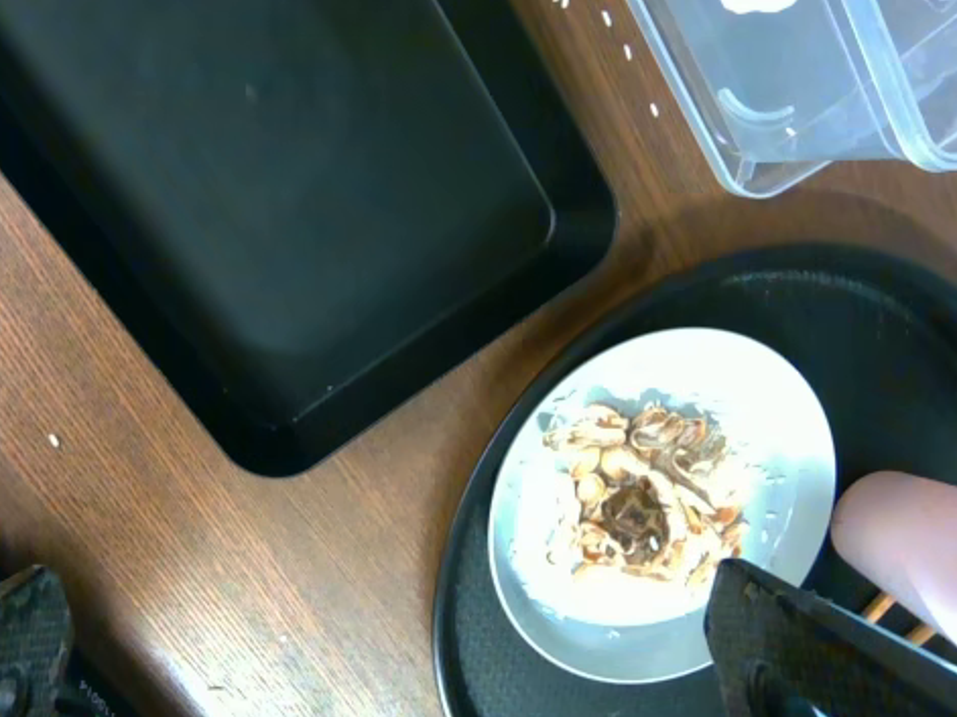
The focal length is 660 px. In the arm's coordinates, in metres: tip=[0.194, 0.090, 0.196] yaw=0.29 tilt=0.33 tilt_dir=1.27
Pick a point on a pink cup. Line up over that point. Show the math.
Pink cup: at (941, 543)
Where the gripper would land: (307, 354)
Gap right in the image ≈ 0.287 m
Gap up in the image ≈ -0.085 m
Image right, in the arm's axes = (cos(yaw), sin(yaw)) = (cos(0.29), sin(0.29)) = (0.958, 0.286)
Image up, in the arm's axes = (-sin(yaw), cos(yaw)) = (-0.286, 0.958)
Move = gap right × image right + gap up × image up = 0.287 × (0.958, 0.286) + (-0.085) × (-0.286, 0.958) = (0.299, 0.001) m
Target = tip + move = (0.194, 0.090) + (0.299, 0.001) = (0.493, 0.091) m
Length of the move = √(0.299² + 0.001²) = 0.299 m
Lined up to begin with (within 0.02 m)? 0.299 ≥ 0.02, so no
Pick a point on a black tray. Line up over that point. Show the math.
Black tray: at (913, 366)
Where the gripper would land: (307, 354)
Gap right in the image ≈ 0.328 m
Gap up in the image ≈ -0.013 m
Image right, in the arm's axes = (cos(yaw), sin(yaw)) = (cos(0.29), sin(0.29)) = (0.958, 0.286)
Image up, in the arm's axes = (-sin(yaw), cos(yaw)) = (-0.286, 0.958)
Move = gap right × image right + gap up × image up = 0.328 × (0.958, 0.286) + (-0.013) × (-0.286, 0.958) = (0.318, 0.081) m
Target = tip + move = (0.194, 0.090) + (0.318, 0.081) = (0.512, 0.171) m
Length of the move = √(0.318² + 0.081²) = 0.328 m
Lined up to begin with (within 0.02 m)? 0.328 ≥ 0.02, so no
